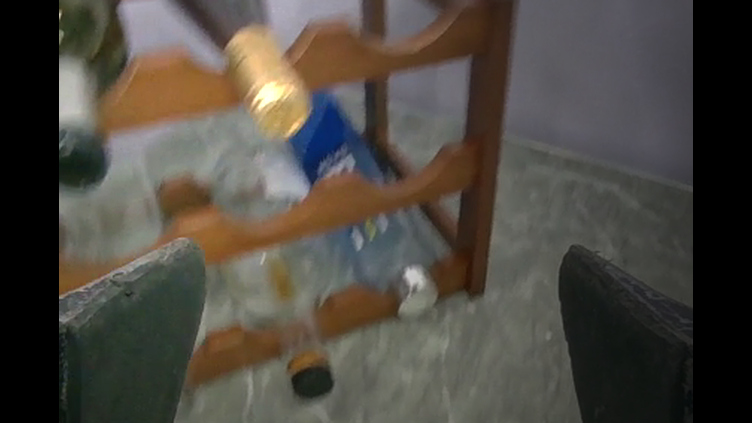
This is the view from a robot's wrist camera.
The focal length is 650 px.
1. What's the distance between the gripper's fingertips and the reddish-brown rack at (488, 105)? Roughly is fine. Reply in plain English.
Looks like 31 cm.
